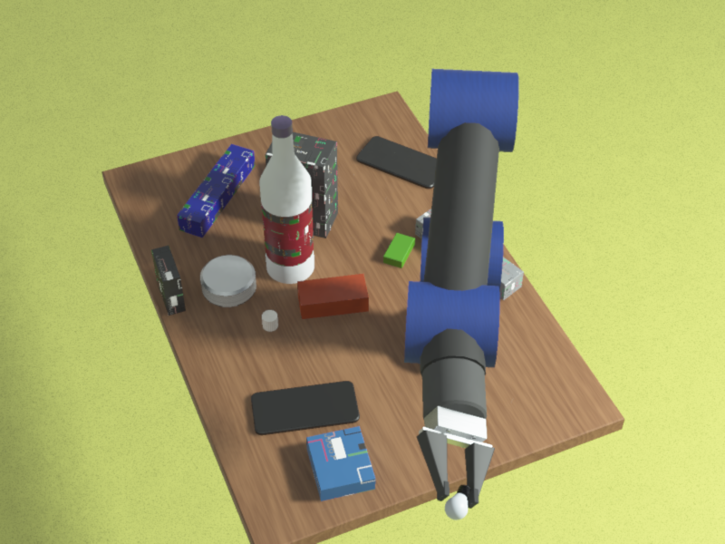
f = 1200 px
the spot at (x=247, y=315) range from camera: 1.85 m.
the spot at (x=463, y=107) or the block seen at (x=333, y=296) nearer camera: The spot at (x=463, y=107).
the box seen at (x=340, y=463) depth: 1.64 m.
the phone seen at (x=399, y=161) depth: 2.07 m.
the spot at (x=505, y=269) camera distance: 1.86 m.
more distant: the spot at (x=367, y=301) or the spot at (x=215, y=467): The spot at (x=215, y=467).
